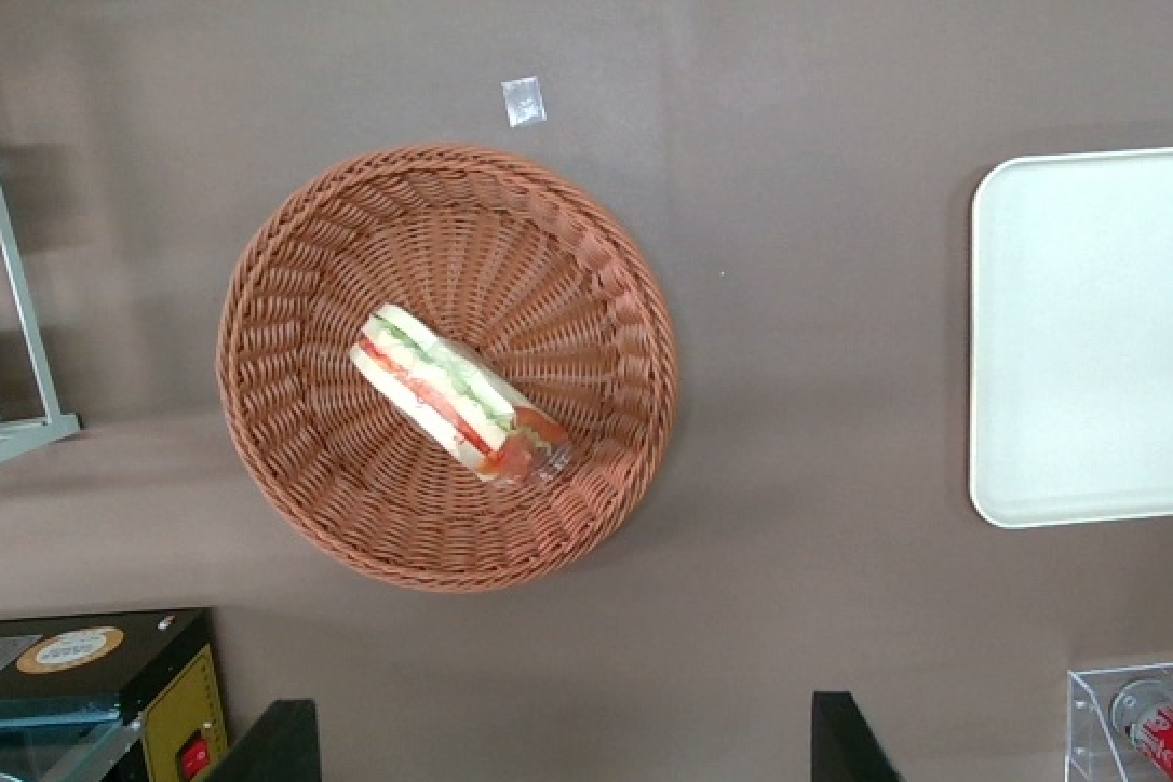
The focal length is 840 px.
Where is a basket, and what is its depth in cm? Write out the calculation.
Pixel: (489, 247)
Endpoints: (219, 368), (675, 368)
Apparent span = 675 − 219 = 456 px
True span ≈ 29.2 cm
Distance from the camera = focal length × true span ÷ apparent span = 840 × 29.2 ÷ 456 = 53.8 cm
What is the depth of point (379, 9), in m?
0.55
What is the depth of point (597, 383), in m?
0.58
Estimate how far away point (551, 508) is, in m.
0.59
